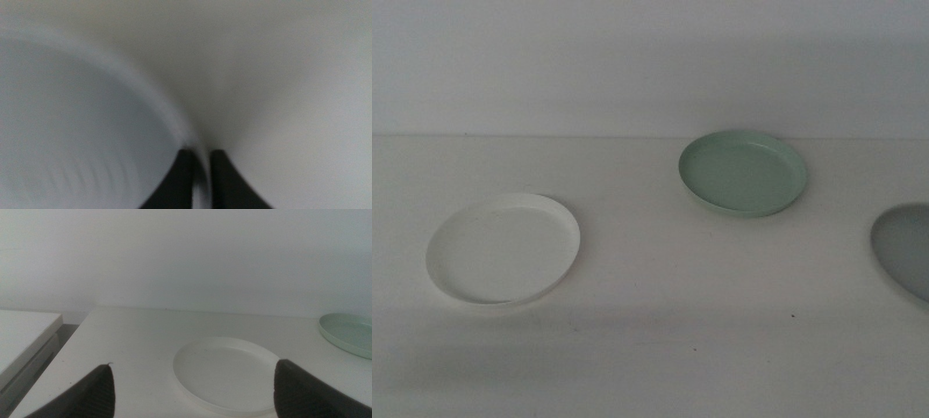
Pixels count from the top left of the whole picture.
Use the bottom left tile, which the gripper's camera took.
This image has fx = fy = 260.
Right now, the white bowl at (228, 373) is 13.0 inches from the gripper tips.
